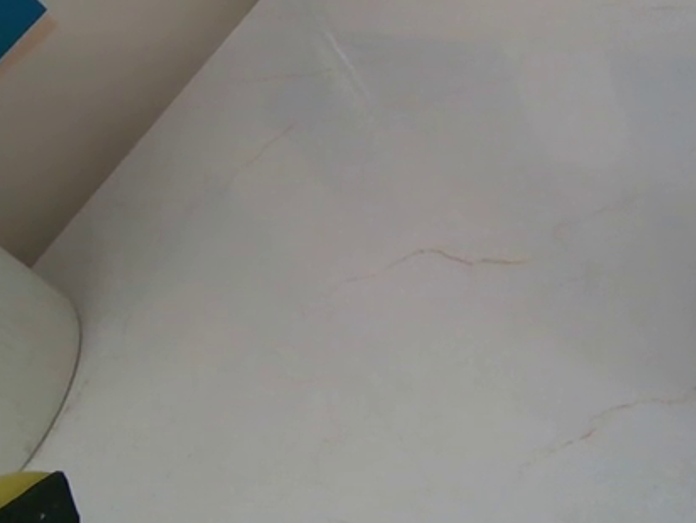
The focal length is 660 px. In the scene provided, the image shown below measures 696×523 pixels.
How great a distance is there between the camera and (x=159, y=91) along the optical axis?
75.7cm

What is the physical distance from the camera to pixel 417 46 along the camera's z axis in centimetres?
54.0

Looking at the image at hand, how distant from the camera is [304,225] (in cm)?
48.4

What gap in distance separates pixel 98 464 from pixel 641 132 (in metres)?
0.406

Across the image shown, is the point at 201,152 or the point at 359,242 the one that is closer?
the point at 359,242

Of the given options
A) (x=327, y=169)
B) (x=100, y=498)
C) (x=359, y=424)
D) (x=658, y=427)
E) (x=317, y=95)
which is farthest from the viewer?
(x=317, y=95)

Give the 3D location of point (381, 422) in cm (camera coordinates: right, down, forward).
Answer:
(1.8, 8.7, 35.7)

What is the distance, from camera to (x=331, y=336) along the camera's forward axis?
41.1 cm

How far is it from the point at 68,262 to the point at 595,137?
478 millimetres

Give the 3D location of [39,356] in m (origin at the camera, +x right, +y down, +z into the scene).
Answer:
(-0.228, 0.071, 0.502)

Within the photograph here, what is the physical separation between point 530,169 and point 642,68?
0.096 meters

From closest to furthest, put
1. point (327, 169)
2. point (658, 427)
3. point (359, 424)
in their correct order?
point (658, 427) → point (359, 424) → point (327, 169)

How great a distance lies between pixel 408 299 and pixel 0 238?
1.593ft

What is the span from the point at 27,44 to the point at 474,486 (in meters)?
0.599

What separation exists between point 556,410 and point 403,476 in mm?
84

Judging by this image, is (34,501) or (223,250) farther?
(223,250)

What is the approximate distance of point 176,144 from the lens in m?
0.653

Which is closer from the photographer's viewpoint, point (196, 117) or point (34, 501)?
point (34, 501)

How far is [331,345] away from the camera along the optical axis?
0.407 metres

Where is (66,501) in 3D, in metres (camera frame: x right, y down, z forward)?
(-0.040, 0.035, 0.097)

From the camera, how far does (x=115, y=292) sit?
56.0cm

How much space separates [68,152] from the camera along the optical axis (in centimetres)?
70.9

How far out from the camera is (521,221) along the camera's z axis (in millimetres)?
385
